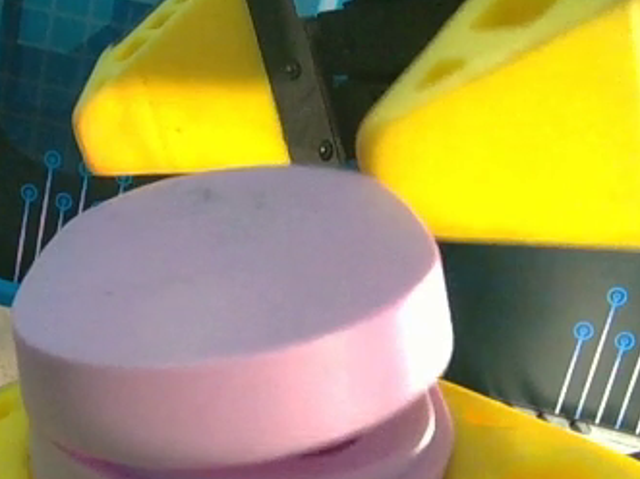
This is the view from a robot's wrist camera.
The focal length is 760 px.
farther from lens, pixel (354, 281) or pixel (211, 51) - pixel (211, 51)
larger camera distance pixel (480, 427) or pixel (281, 4) - pixel (281, 4)
sensor-to-pixel (610, 12) distance - 8.5 cm
range to pixel (428, 269) - 6.7 cm
